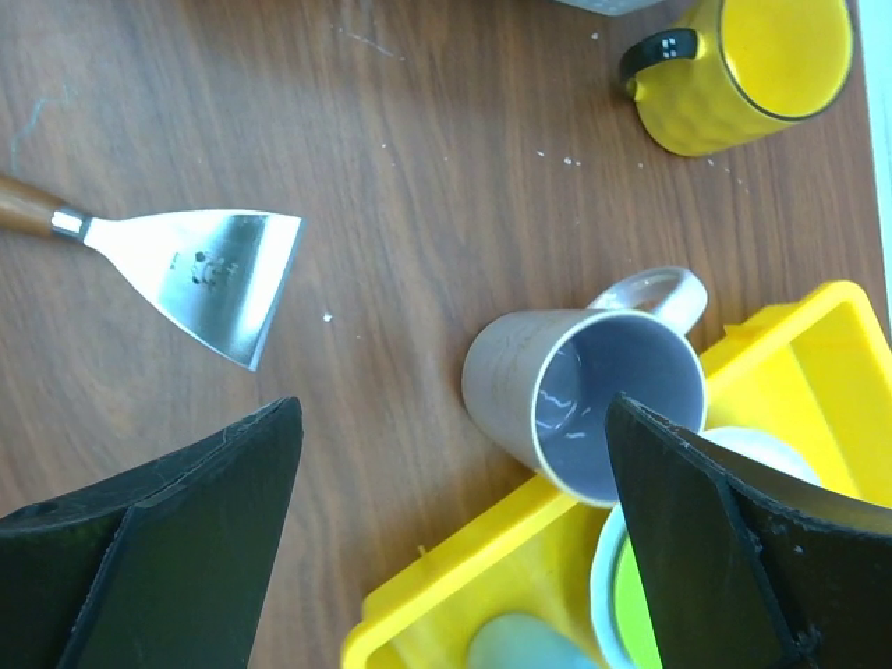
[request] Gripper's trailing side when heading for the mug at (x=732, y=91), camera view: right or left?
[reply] left
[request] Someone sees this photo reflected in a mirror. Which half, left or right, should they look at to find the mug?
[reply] left
